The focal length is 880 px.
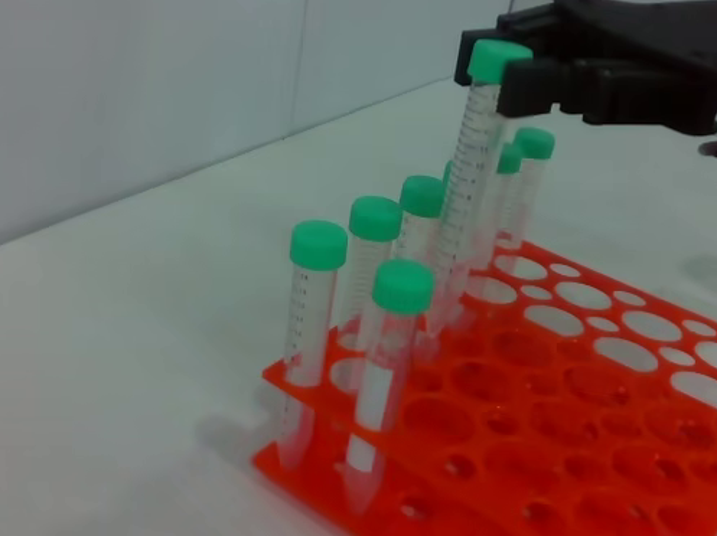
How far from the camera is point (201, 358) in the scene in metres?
0.424

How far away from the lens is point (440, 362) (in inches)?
15.14

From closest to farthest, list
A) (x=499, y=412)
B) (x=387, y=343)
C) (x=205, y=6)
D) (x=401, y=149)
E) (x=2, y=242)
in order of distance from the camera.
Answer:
(x=387, y=343)
(x=499, y=412)
(x=2, y=242)
(x=205, y=6)
(x=401, y=149)

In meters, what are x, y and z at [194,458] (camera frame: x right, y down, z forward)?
(-0.068, 0.079, 0.362)

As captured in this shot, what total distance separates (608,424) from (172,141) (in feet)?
1.140

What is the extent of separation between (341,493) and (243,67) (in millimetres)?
369

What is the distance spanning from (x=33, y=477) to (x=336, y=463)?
0.389 ft

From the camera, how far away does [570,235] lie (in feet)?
2.064

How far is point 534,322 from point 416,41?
0.446 meters

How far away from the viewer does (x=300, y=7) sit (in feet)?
2.147

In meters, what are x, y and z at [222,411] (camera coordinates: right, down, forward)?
(-0.061, 0.064, 0.392)

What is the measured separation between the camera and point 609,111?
317 mm

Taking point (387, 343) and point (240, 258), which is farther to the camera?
point (240, 258)

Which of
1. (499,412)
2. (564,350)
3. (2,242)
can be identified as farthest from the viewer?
(2,242)

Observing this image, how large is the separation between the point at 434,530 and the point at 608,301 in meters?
0.204

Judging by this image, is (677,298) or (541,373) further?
(677,298)

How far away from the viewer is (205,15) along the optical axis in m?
0.570

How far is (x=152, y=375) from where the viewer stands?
406mm

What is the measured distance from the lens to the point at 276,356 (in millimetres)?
436

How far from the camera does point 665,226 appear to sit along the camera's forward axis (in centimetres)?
67.1

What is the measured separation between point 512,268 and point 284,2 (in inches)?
11.05

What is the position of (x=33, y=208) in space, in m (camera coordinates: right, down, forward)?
(-0.187, -0.035, 0.508)

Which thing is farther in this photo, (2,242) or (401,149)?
(401,149)
